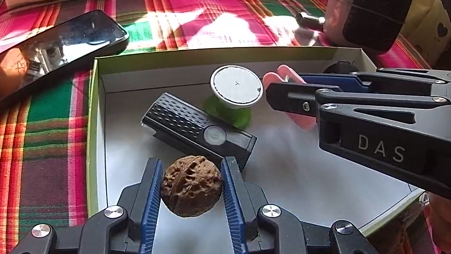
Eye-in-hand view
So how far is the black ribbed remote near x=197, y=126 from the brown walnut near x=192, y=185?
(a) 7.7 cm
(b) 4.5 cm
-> b
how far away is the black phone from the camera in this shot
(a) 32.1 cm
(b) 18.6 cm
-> b
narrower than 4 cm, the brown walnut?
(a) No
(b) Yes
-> b
